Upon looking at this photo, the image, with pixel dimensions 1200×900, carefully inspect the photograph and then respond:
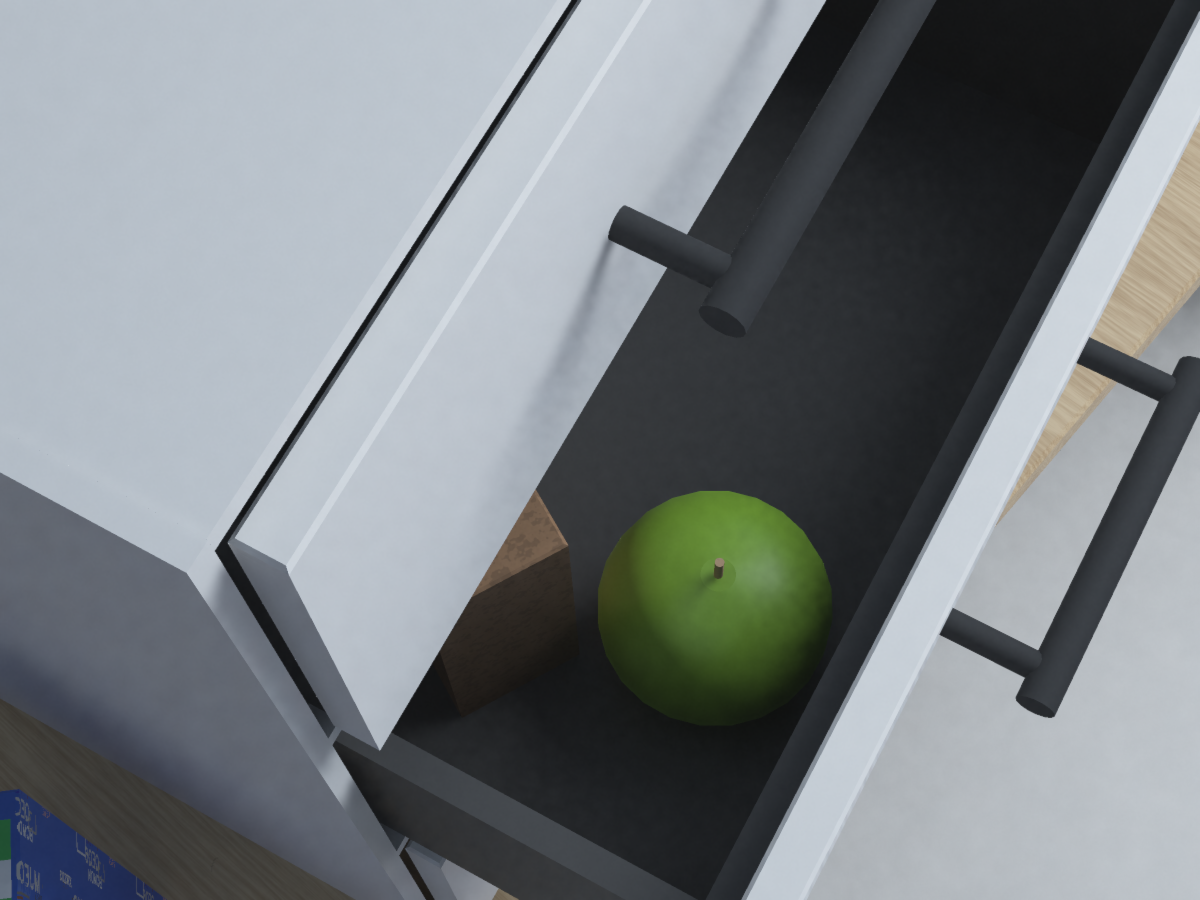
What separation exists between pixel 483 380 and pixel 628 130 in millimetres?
58

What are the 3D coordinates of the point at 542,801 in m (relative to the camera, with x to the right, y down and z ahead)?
(-0.016, 0.100, 0.579)

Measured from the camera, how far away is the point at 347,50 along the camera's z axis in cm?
35.8

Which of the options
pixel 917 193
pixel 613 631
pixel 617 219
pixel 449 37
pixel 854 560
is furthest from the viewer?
pixel 917 193

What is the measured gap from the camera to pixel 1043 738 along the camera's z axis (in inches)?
61.87

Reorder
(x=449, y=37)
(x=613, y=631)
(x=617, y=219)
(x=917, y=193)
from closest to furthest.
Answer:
1. (x=449, y=37)
2. (x=617, y=219)
3. (x=613, y=631)
4. (x=917, y=193)

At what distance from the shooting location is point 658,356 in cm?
63.0

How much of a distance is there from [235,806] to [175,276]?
32.9 cm

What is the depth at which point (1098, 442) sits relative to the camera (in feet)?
5.45

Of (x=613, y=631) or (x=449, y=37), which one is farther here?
(x=613, y=631)

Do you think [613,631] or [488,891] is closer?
[613,631]

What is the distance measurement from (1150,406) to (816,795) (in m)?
1.29

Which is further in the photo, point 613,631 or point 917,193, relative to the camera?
point 917,193

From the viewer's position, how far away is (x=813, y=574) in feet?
1.81

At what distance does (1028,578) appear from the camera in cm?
162.0

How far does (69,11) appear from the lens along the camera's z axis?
36.3cm

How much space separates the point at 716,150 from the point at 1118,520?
152 mm

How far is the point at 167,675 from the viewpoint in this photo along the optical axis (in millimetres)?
444

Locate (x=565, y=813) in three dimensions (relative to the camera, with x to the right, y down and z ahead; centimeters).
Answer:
(-1.0, 10.4, 57.8)

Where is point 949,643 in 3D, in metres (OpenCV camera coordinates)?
(0.276, 0.153, 1.601)

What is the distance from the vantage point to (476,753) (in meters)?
0.58

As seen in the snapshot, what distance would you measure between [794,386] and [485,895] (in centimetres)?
20.6

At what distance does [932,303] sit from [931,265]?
0.01 m
